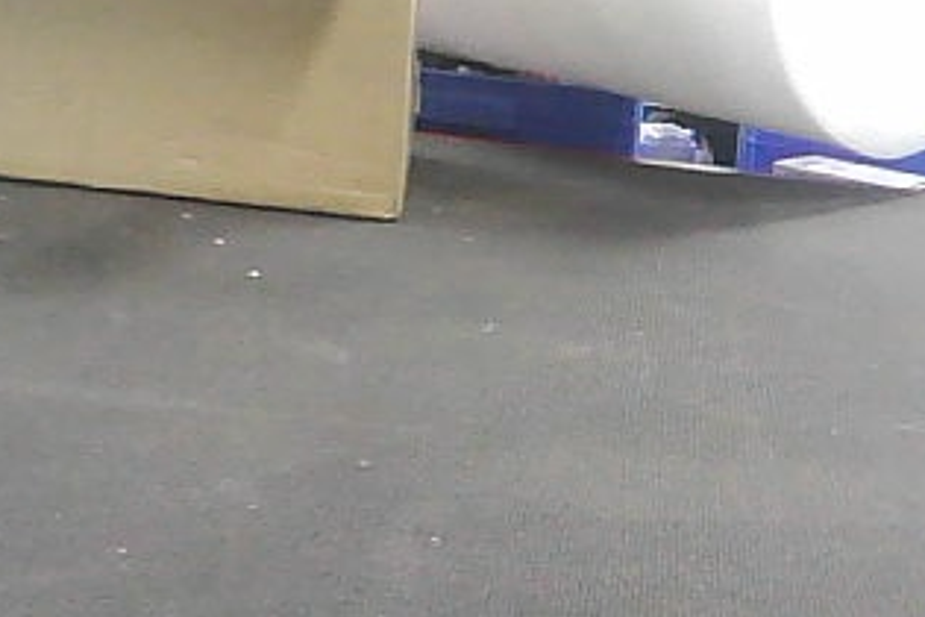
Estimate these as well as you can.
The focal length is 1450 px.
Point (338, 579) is 0 cm above the table.
